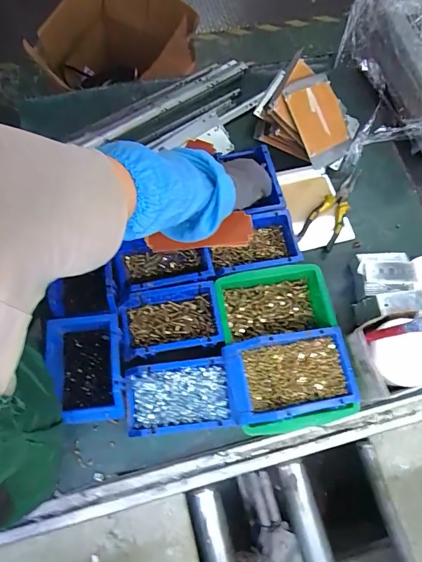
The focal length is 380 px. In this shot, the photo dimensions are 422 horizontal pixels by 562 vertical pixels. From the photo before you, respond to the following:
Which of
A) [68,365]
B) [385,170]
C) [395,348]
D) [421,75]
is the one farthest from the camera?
[385,170]

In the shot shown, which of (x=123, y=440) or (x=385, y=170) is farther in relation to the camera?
(x=385, y=170)

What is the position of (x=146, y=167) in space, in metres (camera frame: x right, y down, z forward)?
(-0.066, -0.116, 0.387)

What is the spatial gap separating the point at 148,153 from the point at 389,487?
24.25 inches

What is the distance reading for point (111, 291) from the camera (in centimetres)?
59.7

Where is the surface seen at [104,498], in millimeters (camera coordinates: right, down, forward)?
(-162, 332, 578)

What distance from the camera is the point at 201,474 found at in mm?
597

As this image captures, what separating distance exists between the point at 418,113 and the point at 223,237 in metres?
0.45

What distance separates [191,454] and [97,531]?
175 mm

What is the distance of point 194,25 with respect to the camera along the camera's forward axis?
1254 millimetres

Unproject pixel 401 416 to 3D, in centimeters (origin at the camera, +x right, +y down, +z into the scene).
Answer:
(32.3, 22.9, 64.1)

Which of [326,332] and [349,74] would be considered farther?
[349,74]

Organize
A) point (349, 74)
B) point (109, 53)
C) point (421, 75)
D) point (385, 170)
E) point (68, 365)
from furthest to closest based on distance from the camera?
point (109, 53)
point (349, 74)
point (385, 170)
point (421, 75)
point (68, 365)

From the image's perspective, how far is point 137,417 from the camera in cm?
56.3

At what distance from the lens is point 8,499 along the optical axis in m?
0.43

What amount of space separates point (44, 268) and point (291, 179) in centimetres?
58.7

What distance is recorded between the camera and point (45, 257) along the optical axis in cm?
26.7

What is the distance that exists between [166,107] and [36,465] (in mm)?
675

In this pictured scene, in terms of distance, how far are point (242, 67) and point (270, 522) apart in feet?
3.23

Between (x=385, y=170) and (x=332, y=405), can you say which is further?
(x=385, y=170)

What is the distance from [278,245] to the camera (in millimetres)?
676

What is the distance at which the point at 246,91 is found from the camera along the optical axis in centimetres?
84.2

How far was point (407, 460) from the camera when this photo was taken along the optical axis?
24.24 inches
